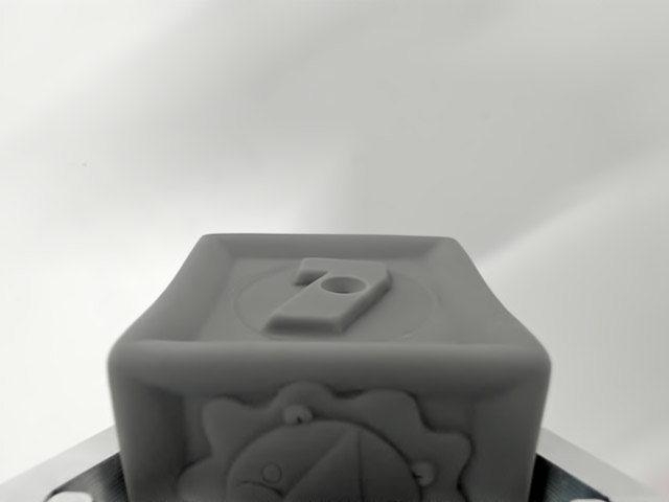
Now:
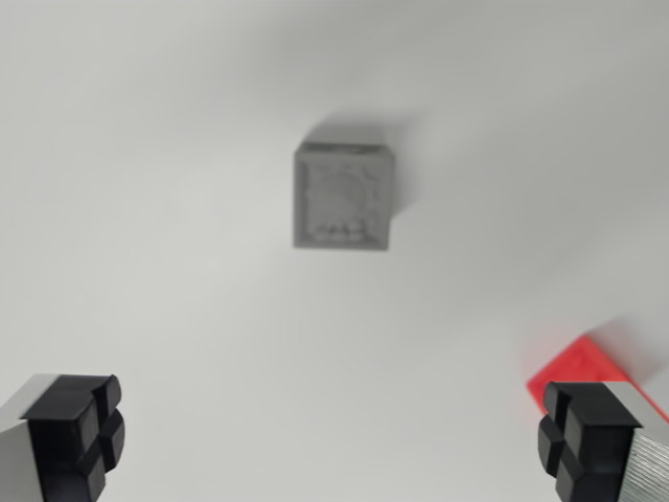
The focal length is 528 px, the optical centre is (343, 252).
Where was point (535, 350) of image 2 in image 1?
out of view
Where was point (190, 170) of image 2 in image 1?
[49, 233]
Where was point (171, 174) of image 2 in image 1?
[16, 239]
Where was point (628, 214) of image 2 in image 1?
out of view
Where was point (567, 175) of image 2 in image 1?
out of view
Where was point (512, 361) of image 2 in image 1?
out of view
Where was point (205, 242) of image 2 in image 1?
[87, 355]
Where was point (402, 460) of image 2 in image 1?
out of view
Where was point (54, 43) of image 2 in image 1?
out of view
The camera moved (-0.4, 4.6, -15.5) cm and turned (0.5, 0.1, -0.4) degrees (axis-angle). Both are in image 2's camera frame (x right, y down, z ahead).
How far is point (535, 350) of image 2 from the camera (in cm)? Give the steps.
Same point in image 1: out of view, so can't triangulate
Estimated depth ≈ 37.1 cm
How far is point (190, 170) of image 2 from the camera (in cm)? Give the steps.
Same point in image 1: (49, 233)
Lens distortion: small
With the camera's turn undone = (49, 233) rotated by (-0.5, -0.1, 0.4) degrees = (48, 236)
Disparity in x = 48 - 190 = -142 px
Pixels from centre = 48 - 343 = -295 px
Depth = (focal length · move right - pixels from centre · move ahead) / disparity = (528 · (-0.4) - (-295) · (-15.5)) / (-142) = (-211.2 - 4572.5) / (-142) = -4783.7 / (-142) = 33.7 cm
